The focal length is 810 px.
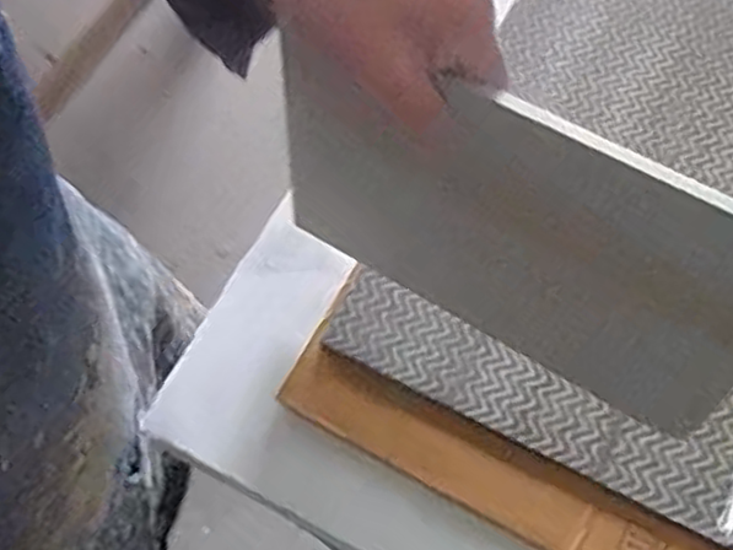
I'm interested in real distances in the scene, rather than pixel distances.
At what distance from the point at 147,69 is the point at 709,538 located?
1.309 m

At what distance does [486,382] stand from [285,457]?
0.477 ft

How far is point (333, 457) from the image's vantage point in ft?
1.800

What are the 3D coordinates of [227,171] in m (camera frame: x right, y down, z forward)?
(-0.260, -0.194, 1.519)

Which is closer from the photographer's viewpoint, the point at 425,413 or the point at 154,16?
the point at 425,413

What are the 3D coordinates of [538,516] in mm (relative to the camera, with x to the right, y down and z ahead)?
(111, 156, 527)

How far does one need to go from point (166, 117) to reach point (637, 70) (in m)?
1.053

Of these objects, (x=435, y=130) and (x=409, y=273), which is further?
(x=409, y=273)

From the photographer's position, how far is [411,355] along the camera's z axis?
562mm

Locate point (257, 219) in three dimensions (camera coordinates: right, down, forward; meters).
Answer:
(-0.207, -0.106, 1.537)

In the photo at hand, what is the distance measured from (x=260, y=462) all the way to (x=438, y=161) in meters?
0.249

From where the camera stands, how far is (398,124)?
1.360 ft

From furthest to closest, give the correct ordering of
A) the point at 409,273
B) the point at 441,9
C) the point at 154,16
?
1. the point at 154,16
2. the point at 409,273
3. the point at 441,9

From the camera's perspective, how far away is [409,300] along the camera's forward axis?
1.897ft

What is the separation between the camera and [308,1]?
1.256 ft

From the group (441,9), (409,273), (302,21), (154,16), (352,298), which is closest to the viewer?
(441,9)

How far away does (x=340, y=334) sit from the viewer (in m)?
0.569

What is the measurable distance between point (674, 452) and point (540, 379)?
9.8 cm

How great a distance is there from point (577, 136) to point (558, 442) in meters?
0.250

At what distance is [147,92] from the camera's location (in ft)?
5.022

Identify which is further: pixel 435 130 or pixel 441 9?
pixel 435 130

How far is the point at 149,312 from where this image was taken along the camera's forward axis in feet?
2.133

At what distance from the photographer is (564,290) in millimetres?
442
